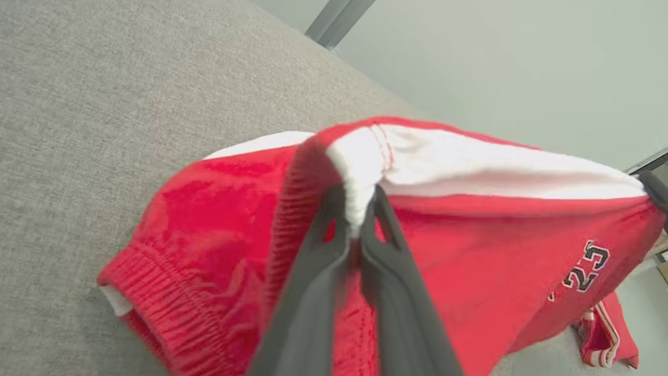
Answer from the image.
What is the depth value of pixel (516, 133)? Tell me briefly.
Roughly 885 millimetres from the viewpoint.
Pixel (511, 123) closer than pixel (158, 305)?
no
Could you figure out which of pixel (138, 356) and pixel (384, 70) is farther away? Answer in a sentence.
Pixel (384, 70) is deeper.
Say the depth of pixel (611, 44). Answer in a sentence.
Pixel (611, 44) sits about 700 millimetres away.
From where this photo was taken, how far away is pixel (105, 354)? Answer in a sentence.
The depth is 144 millimetres.
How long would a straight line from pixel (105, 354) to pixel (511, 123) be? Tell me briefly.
Around 906 millimetres, point to point.
